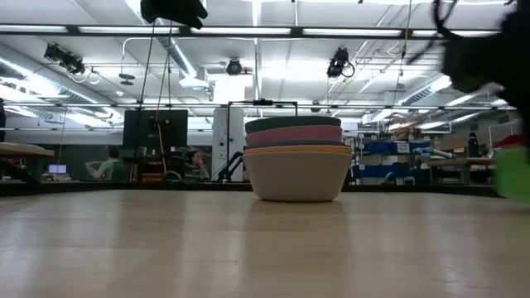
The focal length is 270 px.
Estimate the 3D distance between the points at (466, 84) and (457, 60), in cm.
3.8
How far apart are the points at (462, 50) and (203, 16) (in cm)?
34.4
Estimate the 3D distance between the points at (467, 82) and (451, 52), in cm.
4.0
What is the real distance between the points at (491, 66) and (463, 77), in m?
0.089
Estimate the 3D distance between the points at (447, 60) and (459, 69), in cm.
1.5
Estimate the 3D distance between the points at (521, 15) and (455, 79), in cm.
7.3
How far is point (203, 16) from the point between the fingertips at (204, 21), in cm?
2.5
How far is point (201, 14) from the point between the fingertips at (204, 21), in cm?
2.7
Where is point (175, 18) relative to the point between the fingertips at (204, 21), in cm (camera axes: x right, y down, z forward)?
-4.9, -0.6, 0.4
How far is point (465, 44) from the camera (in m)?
0.272
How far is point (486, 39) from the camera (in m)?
0.212
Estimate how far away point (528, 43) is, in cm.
18.8
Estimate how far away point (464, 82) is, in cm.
29.5
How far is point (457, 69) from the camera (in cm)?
28.1
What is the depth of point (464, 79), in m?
0.287
